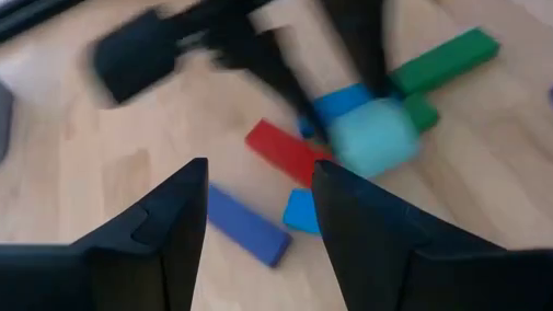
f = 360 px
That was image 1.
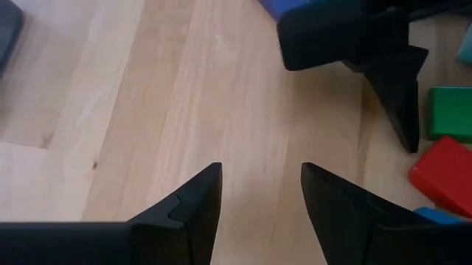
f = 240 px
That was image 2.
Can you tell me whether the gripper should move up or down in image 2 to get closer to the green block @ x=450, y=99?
up
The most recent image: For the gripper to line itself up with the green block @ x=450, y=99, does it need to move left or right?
right
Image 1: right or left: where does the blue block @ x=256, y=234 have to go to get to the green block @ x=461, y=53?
right
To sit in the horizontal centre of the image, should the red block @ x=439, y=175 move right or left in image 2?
left
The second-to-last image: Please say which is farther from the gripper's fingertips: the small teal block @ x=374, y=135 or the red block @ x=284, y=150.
the red block
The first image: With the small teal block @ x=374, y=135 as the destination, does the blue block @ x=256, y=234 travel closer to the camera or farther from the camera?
closer
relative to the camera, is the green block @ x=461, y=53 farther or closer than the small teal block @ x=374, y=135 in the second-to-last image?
farther
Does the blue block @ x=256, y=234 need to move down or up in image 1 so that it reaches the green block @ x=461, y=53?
up
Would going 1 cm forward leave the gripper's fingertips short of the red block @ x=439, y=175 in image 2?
yes
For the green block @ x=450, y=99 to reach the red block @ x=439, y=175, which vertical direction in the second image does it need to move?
down
